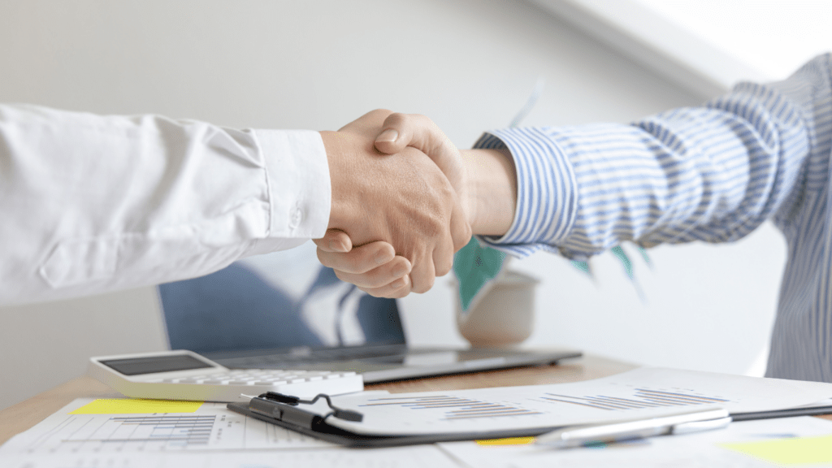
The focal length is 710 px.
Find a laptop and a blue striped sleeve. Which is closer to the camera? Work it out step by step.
Laptop: at (311, 322), depth ≈ 76.8 cm
Blue striped sleeve: at (655, 175), depth ≈ 61.9 cm
Compare the depths: 61.9 < 76.8
Closer: blue striped sleeve
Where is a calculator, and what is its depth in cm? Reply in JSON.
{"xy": [210, 377], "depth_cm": 49.1}
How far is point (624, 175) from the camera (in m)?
0.610
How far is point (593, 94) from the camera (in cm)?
100.4
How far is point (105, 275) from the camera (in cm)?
39.3
